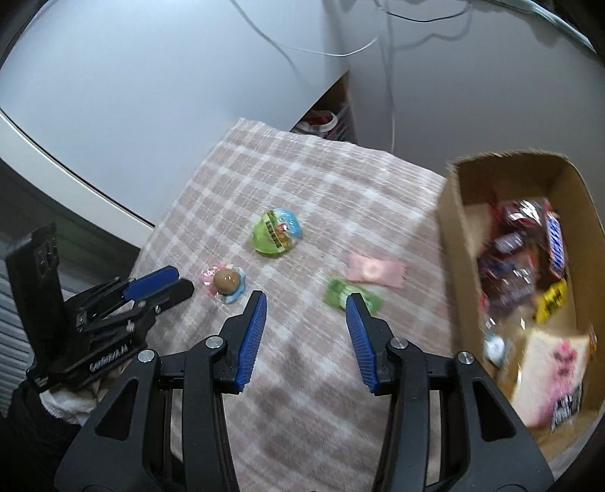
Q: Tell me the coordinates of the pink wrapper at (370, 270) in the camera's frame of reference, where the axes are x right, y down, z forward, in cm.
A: (5.6, 2.7, 18.9)
